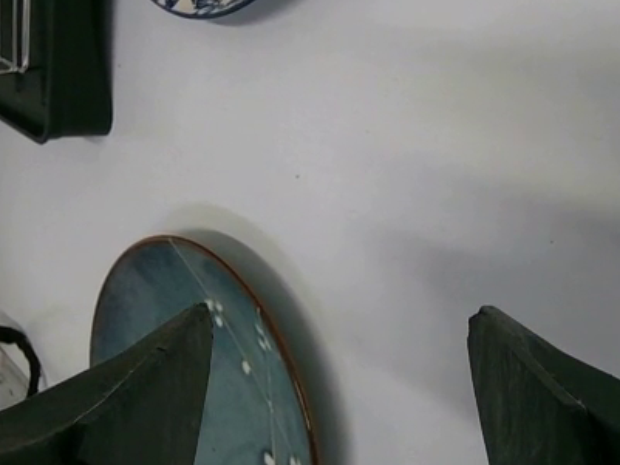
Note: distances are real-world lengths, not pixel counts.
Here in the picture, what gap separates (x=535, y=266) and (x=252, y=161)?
0.157 metres

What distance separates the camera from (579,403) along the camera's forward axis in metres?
0.083

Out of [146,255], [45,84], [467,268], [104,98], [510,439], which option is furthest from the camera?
[104,98]

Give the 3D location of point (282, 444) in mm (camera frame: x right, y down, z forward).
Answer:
(-13, 105, 302)

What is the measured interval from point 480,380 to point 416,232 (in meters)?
0.112

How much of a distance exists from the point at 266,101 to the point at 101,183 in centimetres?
18.2

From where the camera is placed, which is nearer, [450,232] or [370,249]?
[450,232]

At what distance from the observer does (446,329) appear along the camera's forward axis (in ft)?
0.781

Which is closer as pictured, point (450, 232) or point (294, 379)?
point (450, 232)

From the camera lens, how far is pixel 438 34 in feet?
0.745

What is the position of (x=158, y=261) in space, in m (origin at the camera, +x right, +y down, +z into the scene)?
(-0.084, 0.016, 0.347)

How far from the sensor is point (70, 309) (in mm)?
487

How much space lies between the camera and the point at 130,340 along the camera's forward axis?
390 mm

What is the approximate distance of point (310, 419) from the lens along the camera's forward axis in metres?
0.275

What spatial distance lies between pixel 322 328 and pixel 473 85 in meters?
0.132

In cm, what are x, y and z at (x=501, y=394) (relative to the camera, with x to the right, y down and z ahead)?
(3.8, 3.2, 11.7)

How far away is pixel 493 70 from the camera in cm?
21.2

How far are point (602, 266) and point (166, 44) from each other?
270 mm

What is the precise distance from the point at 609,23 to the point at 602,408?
0.146m

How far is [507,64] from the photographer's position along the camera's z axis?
8.21 inches

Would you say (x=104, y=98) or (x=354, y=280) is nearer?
(x=354, y=280)

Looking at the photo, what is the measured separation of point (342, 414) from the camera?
284mm

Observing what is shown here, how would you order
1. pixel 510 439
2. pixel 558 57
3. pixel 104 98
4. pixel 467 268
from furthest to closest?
1. pixel 104 98
2. pixel 467 268
3. pixel 558 57
4. pixel 510 439
